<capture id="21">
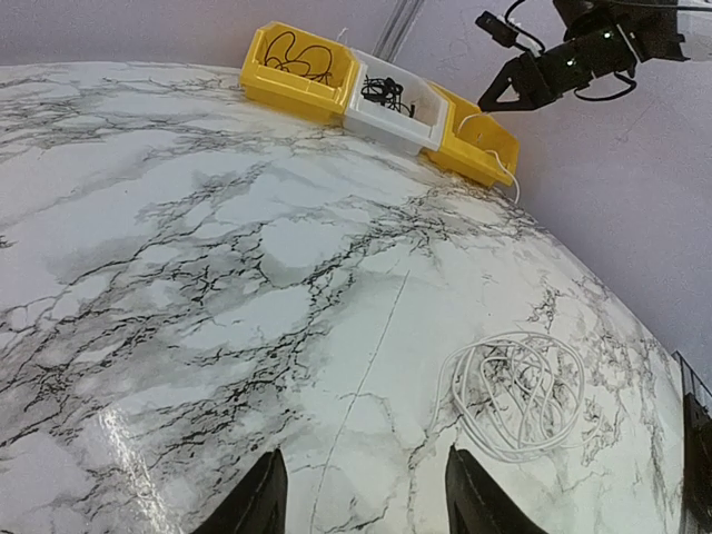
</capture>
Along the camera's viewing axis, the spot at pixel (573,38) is 33.5 cm out.
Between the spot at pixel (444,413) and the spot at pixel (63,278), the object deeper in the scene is the spot at pixel (444,413).
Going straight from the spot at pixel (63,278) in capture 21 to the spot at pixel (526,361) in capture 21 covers 27.5 cm.
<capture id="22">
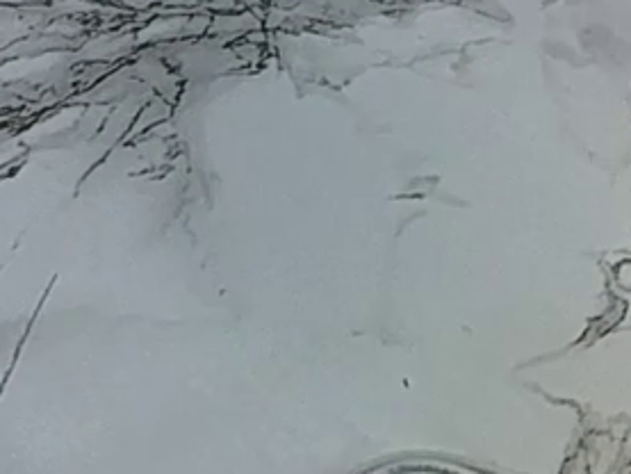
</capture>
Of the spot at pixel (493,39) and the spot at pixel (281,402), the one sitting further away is the spot at pixel (493,39).
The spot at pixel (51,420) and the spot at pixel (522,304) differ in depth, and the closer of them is the spot at pixel (51,420).
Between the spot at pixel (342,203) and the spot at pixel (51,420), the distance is 7.6 cm.
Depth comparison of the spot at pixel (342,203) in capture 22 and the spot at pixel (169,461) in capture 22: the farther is the spot at pixel (342,203) in capture 22.
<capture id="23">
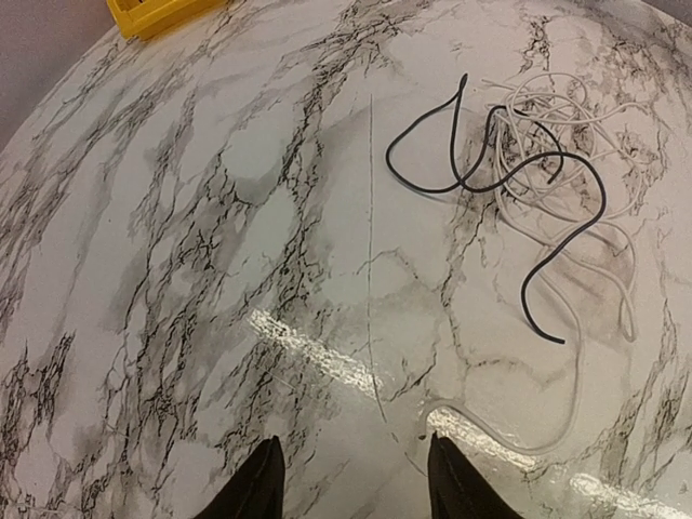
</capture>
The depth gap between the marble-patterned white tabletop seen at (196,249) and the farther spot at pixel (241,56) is 6.1 cm.
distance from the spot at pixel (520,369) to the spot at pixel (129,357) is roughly 19.8 cm
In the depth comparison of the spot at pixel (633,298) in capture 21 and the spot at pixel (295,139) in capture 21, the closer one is the spot at pixel (295,139) in capture 21.
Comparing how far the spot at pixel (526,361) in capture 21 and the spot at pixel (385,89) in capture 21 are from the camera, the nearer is the spot at pixel (526,361) in capture 21.
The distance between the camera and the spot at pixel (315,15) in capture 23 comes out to 26.1 cm.
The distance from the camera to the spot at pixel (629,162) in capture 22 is 20.2 cm.
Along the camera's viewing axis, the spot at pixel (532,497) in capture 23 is 12.4 cm out.
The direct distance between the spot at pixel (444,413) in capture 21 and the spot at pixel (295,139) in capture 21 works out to 28.0 cm.
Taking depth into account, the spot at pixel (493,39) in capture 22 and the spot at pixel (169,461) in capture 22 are 15.7 cm apart.
